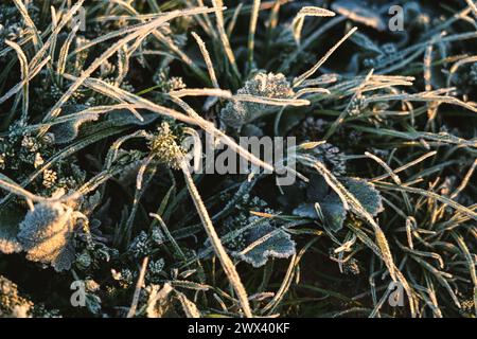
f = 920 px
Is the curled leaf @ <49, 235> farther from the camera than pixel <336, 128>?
no
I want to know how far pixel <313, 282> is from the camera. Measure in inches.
18.3 inches
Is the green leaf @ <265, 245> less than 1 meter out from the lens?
yes
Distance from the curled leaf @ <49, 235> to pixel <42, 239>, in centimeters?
0.4 centimeters
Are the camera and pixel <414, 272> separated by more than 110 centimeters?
no
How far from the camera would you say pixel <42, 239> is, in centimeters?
41.0 centimeters
